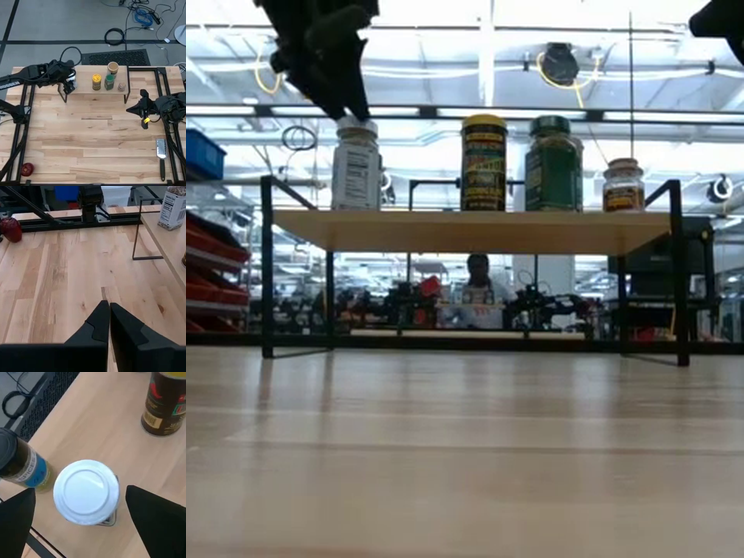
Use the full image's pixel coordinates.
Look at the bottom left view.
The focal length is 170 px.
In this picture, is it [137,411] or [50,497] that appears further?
[137,411]

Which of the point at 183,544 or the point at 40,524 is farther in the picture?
the point at 40,524

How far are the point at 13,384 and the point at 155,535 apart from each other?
6.261 ft

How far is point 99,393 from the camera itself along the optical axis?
0.27 meters

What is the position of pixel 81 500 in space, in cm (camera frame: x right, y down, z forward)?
(-0.8, 2.4, 11.2)

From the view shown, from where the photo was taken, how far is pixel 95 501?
0.11 metres

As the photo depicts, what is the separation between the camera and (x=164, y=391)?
16.3 cm

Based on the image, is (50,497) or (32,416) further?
(32,416)

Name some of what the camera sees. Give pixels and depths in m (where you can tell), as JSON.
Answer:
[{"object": "white-capped jar", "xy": [87, 492], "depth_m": 0.113}, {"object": "dark-lidded clear jar", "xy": [5, 457]}]

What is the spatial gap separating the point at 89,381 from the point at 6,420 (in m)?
1.44

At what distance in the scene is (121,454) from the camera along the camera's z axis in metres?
0.23

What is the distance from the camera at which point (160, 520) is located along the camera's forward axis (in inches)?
3.09

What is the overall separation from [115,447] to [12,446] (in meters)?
0.14

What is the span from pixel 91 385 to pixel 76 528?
8.68 inches

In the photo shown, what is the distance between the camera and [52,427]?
260 mm

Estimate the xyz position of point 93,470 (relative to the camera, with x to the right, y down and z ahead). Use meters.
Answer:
(0.000, 0.004, 0.118)

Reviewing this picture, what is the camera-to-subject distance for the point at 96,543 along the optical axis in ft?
0.65

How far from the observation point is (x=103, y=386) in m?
0.27
